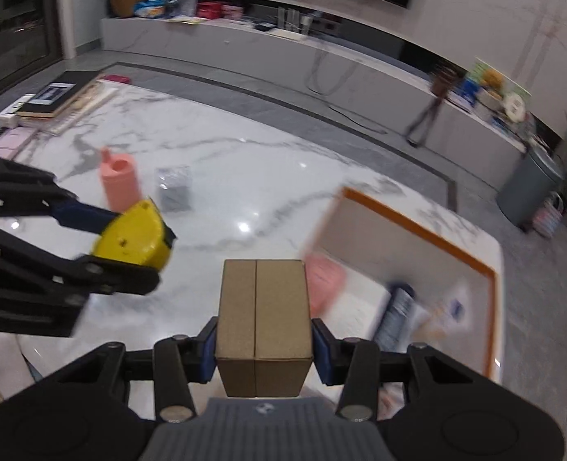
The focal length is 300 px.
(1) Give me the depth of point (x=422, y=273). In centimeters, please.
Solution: Point (x=422, y=273) sits about 35.5 cm away.
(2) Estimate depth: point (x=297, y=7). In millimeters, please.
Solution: It's about 1533 mm away.
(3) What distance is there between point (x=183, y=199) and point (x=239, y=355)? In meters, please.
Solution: It comes to 0.338 m.
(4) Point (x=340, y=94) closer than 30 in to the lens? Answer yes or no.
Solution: no
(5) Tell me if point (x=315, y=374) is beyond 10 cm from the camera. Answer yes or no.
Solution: yes
